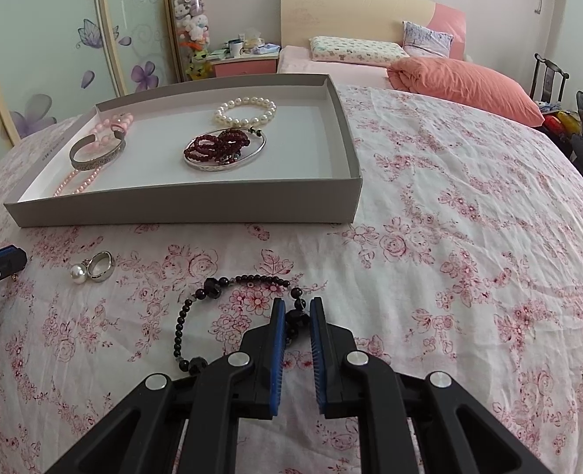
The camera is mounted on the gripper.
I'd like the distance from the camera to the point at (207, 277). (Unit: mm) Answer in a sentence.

The camera sees the point at (207, 277) at a depth of 139 mm.

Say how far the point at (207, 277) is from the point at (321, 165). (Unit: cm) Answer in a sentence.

The straight-line distance between the point at (207, 277) and the point at (321, 165) is 12.0 cm.

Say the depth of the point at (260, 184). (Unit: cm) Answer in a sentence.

The estimated depth of the point at (260, 184) from the camera is 13.9 cm.

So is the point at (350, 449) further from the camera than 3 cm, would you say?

yes

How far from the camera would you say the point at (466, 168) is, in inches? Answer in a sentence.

The point at (466, 168) is at a depth of 8.2 in.

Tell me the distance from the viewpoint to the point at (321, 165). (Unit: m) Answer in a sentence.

Along the camera's viewing axis, the point at (321, 165) is 0.202 m out.

